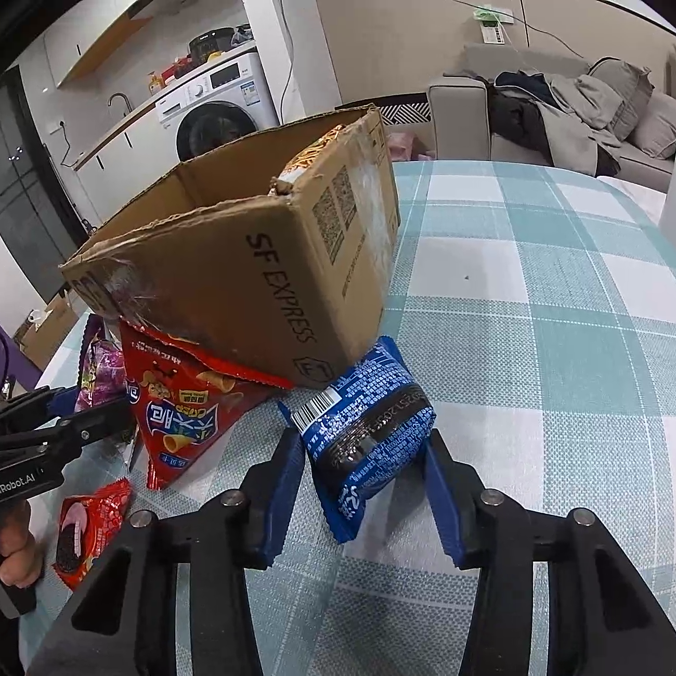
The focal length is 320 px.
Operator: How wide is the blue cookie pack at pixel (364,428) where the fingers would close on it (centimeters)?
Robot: 5.7 centimeters.
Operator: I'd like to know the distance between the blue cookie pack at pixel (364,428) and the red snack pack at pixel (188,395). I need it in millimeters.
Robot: 90 millimeters.
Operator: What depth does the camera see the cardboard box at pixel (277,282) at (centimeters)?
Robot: 11.2 centimeters.
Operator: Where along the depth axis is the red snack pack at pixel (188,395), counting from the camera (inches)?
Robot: 5.5 inches.
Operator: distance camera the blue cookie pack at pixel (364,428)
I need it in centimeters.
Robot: 11.7 centimeters.
